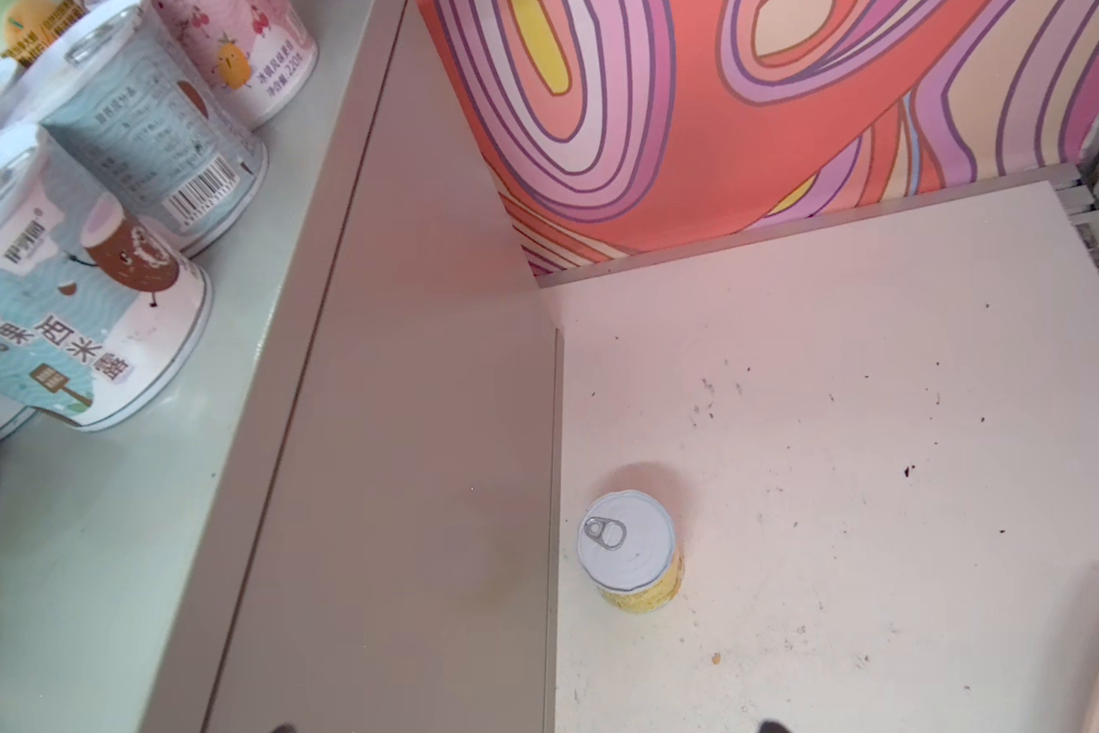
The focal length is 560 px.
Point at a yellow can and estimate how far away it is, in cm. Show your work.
Location: (629, 549)
Endpoints: (593, 581), (673, 521)
Size in the image = sqrt((673 - 593)^2 + (581 - 521)^2) = 100 px
Actual size ≈ 7.2 cm
Depth = focal length * actual size / size in the image = 560 * 7.2 / 100 = 40.3 cm
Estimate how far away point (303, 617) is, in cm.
19.0
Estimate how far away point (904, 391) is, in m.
0.455
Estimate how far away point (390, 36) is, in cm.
29.9
